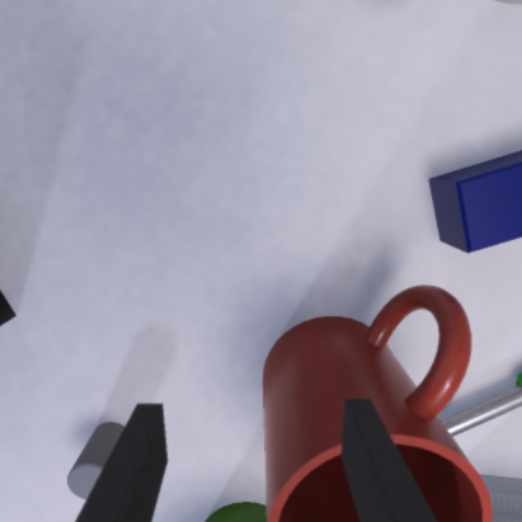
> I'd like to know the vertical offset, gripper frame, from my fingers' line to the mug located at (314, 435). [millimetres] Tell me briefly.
Nudge it 16 mm down.
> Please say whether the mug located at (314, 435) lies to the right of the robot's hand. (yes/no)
Yes.
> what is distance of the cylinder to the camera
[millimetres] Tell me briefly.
The depth is 192 mm.
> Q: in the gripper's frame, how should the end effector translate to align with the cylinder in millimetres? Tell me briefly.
Approximately 75 mm to the left and 69 mm down.
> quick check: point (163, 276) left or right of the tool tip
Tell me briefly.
I'm going with left.
